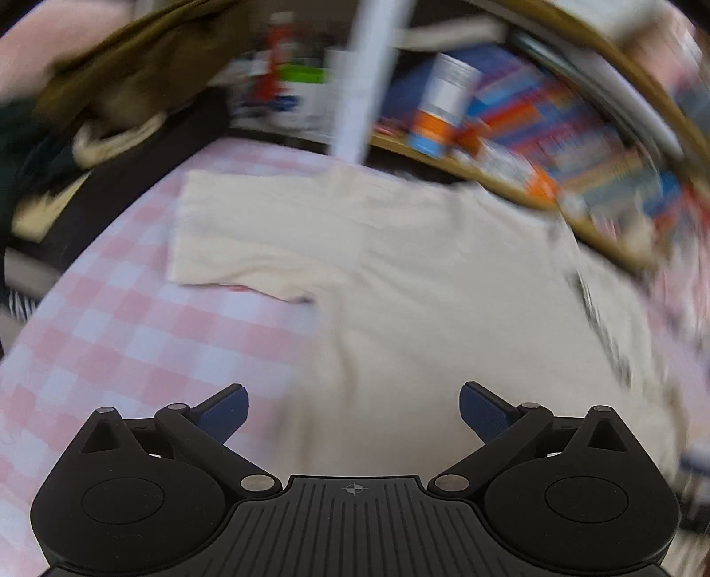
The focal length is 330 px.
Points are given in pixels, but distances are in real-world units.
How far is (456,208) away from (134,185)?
37.7 centimetres

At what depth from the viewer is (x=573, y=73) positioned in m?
0.313

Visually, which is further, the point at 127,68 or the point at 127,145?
the point at 127,145

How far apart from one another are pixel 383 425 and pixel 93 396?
0.179 metres

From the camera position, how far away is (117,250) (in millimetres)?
224

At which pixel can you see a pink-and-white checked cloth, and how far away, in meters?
(133, 337), 0.181 meters

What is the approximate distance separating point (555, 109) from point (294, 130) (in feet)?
1.391

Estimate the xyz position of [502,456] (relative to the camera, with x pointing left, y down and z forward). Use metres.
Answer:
(-0.034, 0.036, 0.066)

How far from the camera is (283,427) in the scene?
173 millimetres

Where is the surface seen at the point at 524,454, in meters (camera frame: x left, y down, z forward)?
(-0.042, 0.037, 0.069)

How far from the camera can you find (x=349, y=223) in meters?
0.314

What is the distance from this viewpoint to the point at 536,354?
25.5 centimetres

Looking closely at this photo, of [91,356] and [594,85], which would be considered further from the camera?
[594,85]

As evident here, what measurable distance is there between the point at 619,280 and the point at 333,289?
0.472 metres

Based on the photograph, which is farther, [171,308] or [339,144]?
[339,144]

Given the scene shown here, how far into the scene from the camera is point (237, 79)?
41.7 centimetres

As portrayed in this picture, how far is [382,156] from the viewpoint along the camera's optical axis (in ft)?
1.525

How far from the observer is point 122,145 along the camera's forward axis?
26.8 centimetres
